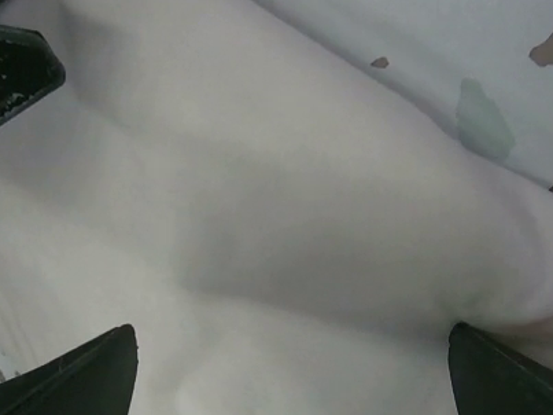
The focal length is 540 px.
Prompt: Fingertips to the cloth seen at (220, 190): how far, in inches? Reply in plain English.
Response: From the fingertips, the distance to the cloth seen at (220, 190) comes to 2.3 in.

